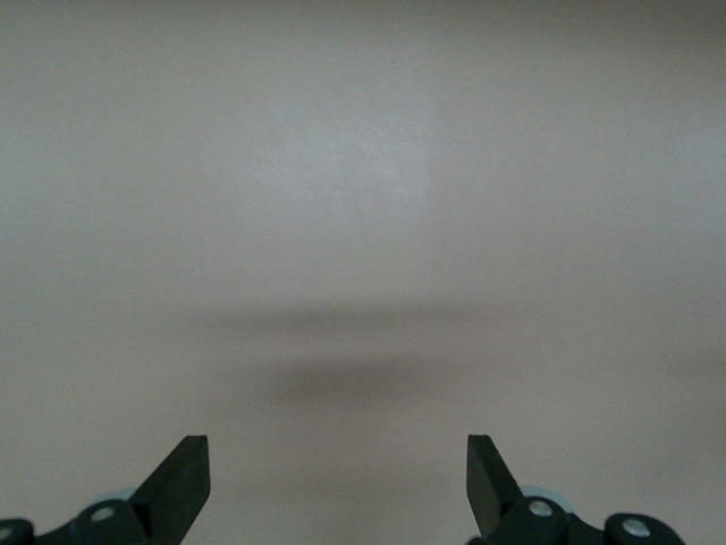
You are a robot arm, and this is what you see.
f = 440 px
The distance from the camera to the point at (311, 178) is 531 mm.
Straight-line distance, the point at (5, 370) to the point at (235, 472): 310 mm.
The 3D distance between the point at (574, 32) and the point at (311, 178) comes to 364 mm.
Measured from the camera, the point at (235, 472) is 566 mm away.
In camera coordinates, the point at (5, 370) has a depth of 539 mm.
